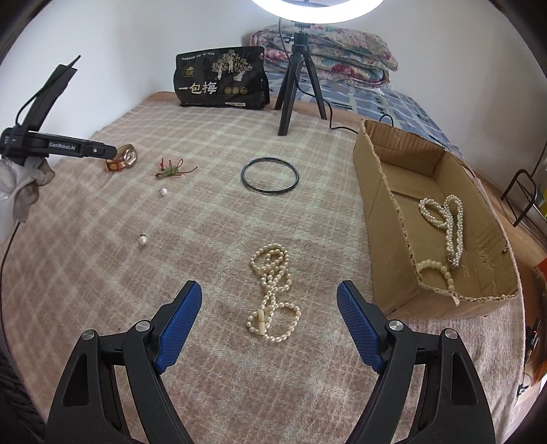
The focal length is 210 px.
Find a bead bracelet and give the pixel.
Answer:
(438, 270)

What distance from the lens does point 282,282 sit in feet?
0.529

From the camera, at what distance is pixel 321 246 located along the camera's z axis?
7.22 inches

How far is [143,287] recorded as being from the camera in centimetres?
15.0

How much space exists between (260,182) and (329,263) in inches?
4.86

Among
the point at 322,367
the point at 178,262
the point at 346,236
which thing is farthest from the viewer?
the point at 346,236

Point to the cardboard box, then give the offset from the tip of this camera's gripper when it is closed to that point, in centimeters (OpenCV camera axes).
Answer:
[386, 205], offset (9.0, -5.3, 1.5)

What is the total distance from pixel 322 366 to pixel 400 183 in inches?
9.93

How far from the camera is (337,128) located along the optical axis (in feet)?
1.174

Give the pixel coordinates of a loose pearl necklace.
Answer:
[272, 290]

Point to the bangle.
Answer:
(270, 175)

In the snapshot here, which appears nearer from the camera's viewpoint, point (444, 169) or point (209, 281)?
point (209, 281)

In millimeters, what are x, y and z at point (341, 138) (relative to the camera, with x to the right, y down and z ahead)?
(125, -154, 330)

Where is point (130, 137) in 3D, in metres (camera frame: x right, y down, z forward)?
(-0.280, -0.182, 0.329)

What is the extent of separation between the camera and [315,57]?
0.770 m

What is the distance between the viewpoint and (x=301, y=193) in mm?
231

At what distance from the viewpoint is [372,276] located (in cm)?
16.1

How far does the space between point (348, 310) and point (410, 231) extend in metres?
0.156

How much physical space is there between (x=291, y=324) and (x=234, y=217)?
4.50 inches

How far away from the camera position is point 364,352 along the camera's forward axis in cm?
6.9

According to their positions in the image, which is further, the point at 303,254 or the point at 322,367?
the point at 303,254
